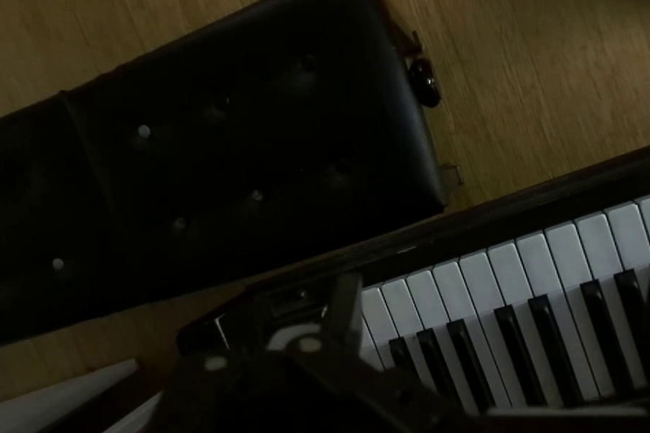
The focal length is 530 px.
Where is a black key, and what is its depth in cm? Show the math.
Location: (615, 363)
Endpoints: (588, 282), (627, 395)
Span in the image = sqrt((627 - 588)^2 + (395 - 282)^2) = 120 px
Real span ≈ 10.0 cm
Depth = focal length * real span / span in the image = 530 * 10.0 / 120 = 44.2 cm
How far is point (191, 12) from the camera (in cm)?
121.9
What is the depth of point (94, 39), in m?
1.280
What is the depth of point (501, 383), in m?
0.443
